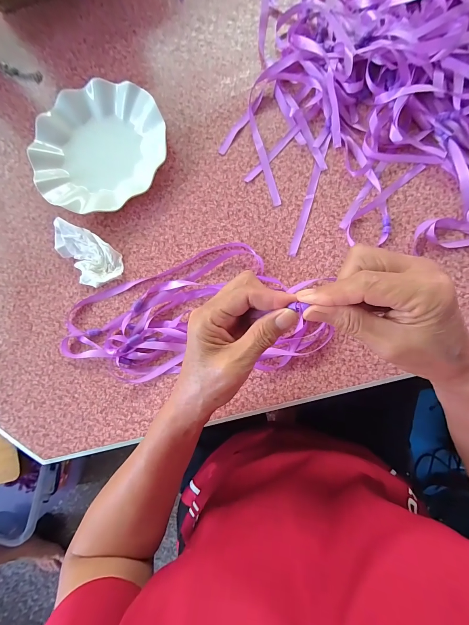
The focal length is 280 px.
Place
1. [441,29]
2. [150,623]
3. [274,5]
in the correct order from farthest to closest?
[274,5] > [441,29] > [150,623]

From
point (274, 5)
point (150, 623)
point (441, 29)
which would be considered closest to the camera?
point (150, 623)

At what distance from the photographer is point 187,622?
185 millimetres

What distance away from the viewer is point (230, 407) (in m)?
0.340

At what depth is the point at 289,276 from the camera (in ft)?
1.165

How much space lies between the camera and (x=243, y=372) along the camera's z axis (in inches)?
8.54

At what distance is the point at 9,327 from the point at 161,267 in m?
0.219

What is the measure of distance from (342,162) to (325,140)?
37mm

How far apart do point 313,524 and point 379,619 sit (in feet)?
0.253

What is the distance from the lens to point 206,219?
1.224ft

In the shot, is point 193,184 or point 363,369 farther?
point 193,184

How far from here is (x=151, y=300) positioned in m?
0.364

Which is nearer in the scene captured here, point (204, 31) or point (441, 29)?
point (441, 29)

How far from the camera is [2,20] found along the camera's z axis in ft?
1.428

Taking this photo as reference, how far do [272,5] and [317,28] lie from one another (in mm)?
79

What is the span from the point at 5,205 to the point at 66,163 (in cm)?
10.7

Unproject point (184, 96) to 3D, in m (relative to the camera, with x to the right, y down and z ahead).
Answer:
(-0.070, -0.303, 0.396)

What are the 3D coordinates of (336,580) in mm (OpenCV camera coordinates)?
(69, 182, 192)

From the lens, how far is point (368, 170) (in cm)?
35.6

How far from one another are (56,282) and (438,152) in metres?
0.515

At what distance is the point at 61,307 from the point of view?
14.83 inches

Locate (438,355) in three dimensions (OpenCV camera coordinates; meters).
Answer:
(0.138, 0.029, 0.191)
